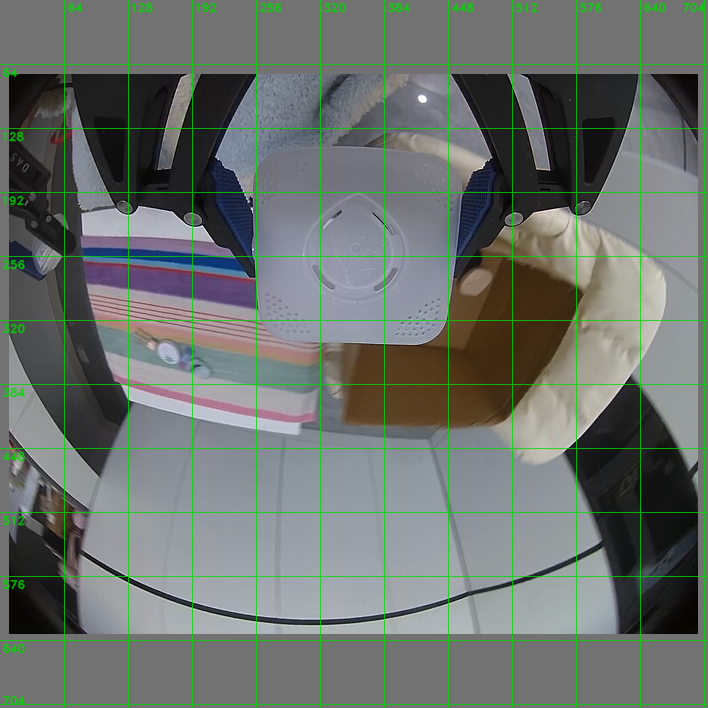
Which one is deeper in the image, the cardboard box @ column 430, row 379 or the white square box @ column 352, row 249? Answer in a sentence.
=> That's the cardboard box.
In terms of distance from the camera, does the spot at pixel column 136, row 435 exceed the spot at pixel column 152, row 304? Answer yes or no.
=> Yes
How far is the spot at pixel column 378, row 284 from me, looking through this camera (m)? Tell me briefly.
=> Maybe 0.100 m.
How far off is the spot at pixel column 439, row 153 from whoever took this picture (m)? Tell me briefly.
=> About 0.250 m from the camera.
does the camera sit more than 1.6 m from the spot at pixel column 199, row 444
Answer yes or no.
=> No
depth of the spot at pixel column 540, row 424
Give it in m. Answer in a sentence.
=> The camera is 0.445 m from the spot at pixel column 540, row 424.
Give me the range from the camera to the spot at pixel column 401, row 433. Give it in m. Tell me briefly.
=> Estimated at 1.500 m.
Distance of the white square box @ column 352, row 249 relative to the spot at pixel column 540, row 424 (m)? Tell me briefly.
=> Looks like 0.569 m.
